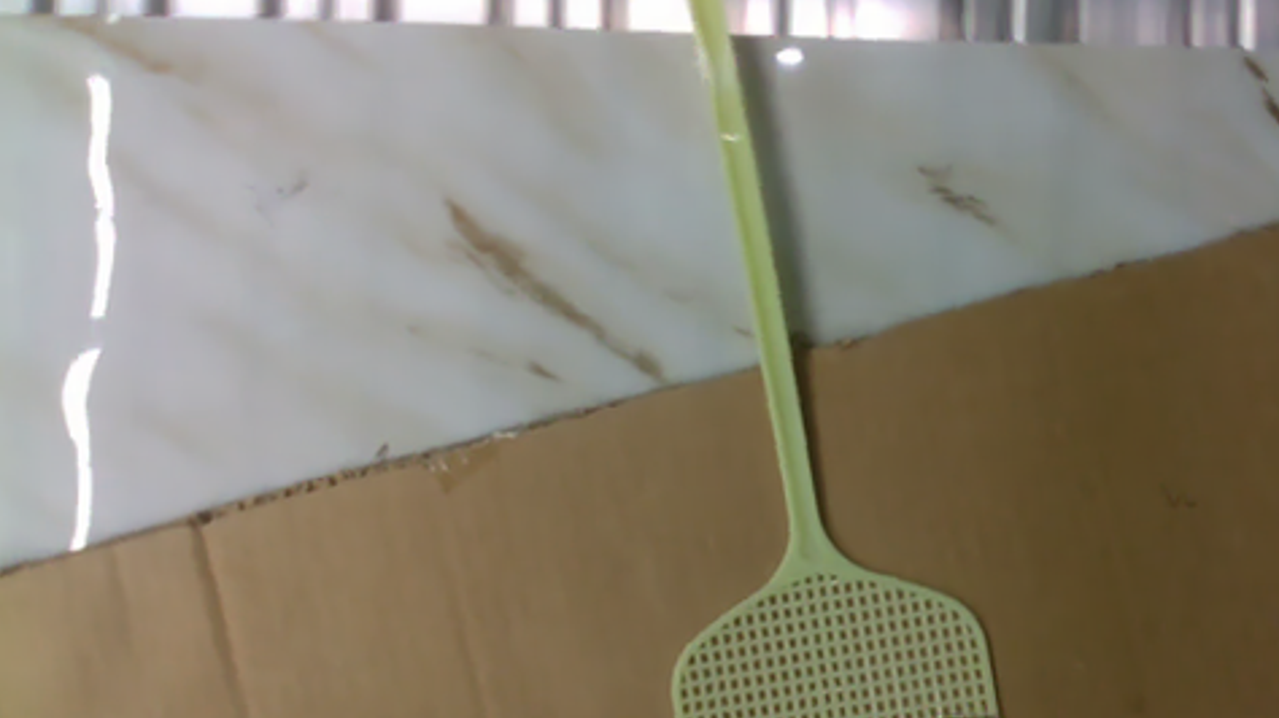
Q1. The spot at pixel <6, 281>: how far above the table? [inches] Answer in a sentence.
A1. The spot at pixel <6, 281> is 0.0 in above the table.

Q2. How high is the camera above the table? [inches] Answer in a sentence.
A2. The lens's height over the table is 16.7 in.

